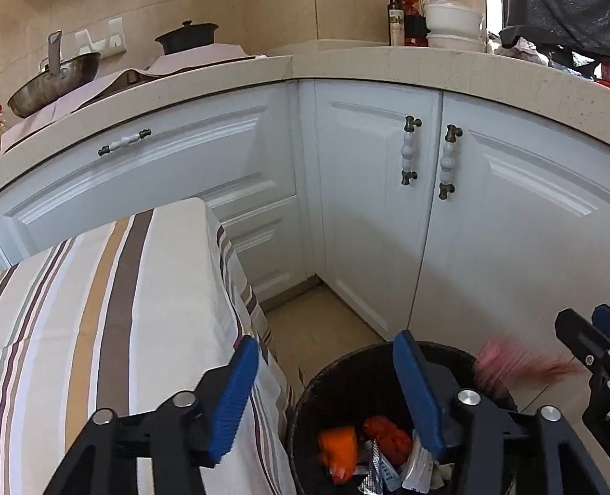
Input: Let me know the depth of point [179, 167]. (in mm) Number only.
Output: 598
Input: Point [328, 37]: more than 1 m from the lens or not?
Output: No.
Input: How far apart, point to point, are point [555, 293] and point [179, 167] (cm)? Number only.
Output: 73.6
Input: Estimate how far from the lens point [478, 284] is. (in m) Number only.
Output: 0.431
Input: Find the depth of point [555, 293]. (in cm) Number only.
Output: 30.1
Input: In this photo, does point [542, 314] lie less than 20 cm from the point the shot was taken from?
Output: No.
